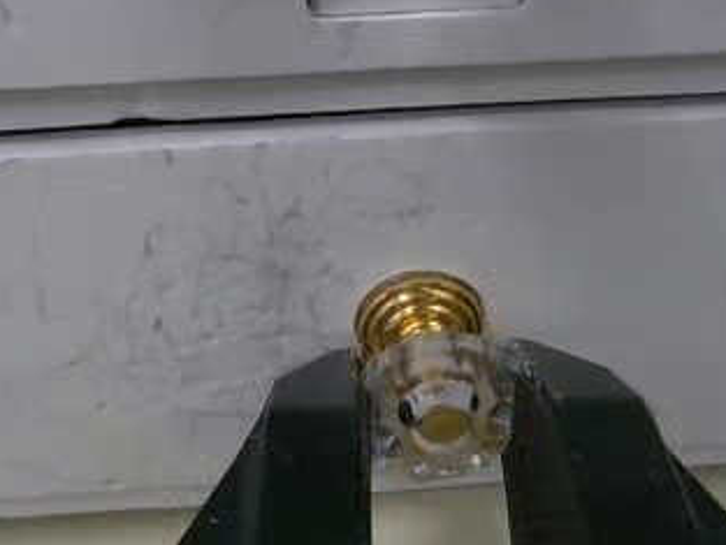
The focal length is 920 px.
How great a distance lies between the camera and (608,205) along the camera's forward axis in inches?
3.62

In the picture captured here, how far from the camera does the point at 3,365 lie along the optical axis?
3.85 inches

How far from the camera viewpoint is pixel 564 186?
9.0 centimetres

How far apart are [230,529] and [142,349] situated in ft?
0.114

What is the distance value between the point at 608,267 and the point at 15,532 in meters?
0.085

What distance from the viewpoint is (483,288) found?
9.5 centimetres

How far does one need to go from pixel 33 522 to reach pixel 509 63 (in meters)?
0.089

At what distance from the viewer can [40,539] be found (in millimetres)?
121

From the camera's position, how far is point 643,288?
9.8 cm

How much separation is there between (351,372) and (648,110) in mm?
38

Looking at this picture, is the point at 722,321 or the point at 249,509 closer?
the point at 249,509

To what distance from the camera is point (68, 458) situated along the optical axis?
0.107m

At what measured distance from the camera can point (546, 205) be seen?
0.091 m

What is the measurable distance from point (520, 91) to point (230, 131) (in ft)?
0.089

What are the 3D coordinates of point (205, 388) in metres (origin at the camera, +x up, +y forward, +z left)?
(-0.013, 0.102, 0.018)

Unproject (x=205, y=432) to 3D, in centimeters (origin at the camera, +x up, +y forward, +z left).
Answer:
(-1.9, 10.6, 1.9)

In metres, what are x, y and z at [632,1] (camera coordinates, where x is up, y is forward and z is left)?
(0.023, 0.078, -0.023)

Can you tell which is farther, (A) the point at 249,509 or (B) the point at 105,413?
(B) the point at 105,413

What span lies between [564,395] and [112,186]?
4.6 cm

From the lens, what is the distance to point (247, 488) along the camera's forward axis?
0.240ft
